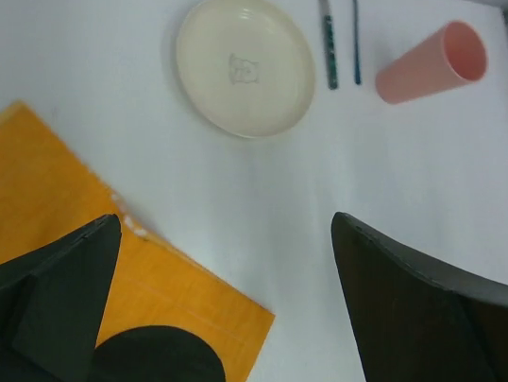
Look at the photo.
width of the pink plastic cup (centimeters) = 7.1
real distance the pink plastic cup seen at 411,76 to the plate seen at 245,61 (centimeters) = 23.7
